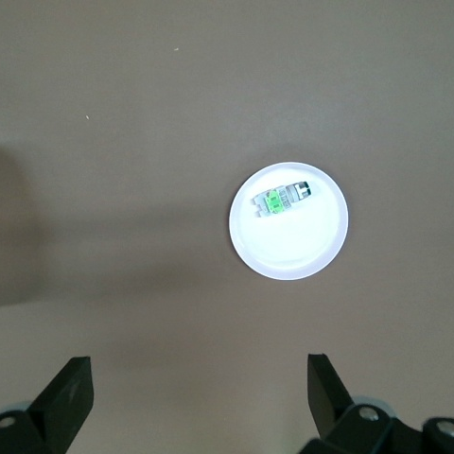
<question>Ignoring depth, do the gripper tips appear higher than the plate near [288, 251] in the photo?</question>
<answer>no</answer>
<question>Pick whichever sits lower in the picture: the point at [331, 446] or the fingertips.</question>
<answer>the point at [331, 446]</answer>
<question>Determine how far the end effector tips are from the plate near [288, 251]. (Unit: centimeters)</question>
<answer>approx 44.1 cm</answer>
